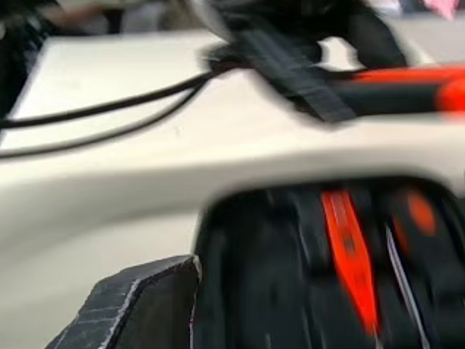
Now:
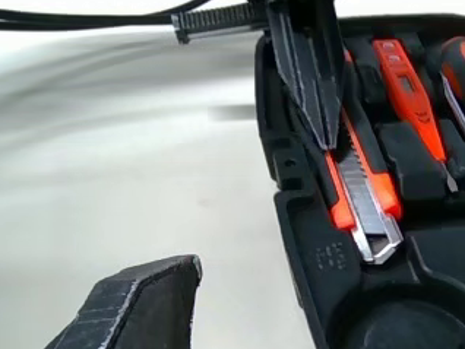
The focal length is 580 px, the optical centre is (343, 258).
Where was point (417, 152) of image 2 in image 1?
[347, 319]
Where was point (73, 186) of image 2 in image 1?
out of view
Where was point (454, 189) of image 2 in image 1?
out of view
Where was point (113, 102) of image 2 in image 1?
[68, 268]
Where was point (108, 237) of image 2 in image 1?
out of view
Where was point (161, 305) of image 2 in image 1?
on the gripper
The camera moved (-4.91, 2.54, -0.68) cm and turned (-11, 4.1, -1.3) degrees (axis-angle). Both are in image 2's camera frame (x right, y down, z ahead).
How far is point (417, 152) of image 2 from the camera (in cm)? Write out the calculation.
Same point in image 1: (347, 319)
Lens distortion: small
Corrected for the turn = (347, 319) rotated by (11, -4.1, 1.3) degrees = (305, 207)
Parallax in x = 305 - 417 = -112 px
Pixels from centre = 305 - 343 = -38 px
Depth = (focal length * move right - pixels from centre * move ahead) / parallax = (580 * (-4.91) - (-38) * (-0.68)) / (-112) = (-2847.8 - 25.84) / (-112) = -2873.64 / (-112) = 25.7 cm
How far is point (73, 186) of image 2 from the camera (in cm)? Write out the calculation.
Same point in image 1: out of view, so can't triangulate
Depth by eye ≈ 25.7 cm
